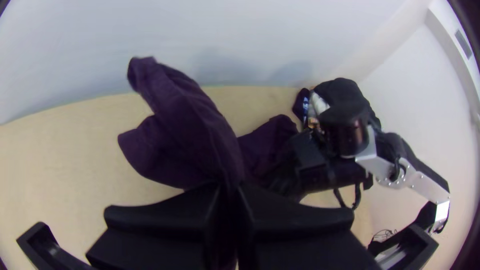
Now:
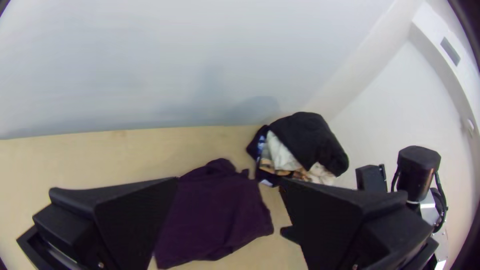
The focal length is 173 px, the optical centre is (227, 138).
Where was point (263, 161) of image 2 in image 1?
[311, 120]
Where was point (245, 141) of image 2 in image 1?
[290, 102]
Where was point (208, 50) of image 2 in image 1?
[268, 13]
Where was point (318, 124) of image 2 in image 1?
[355, 90]
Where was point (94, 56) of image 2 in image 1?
[157, 7]
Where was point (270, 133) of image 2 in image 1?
[315, 95]
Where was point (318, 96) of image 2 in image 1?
[344, 65]
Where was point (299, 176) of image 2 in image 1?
hidden
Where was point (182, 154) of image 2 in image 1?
[241, 111]
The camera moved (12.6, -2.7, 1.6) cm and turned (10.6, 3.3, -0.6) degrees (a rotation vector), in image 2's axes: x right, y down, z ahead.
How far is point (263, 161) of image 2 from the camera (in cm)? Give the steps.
In image 1: (311, 120)
Lens distortion: too large to triangulate
Depth ≈ 48.1 cm
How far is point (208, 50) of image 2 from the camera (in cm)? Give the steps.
In image 1: (268, 13)
Lens distortion: too large to triangulate
Depth ≈ 36.7 cm
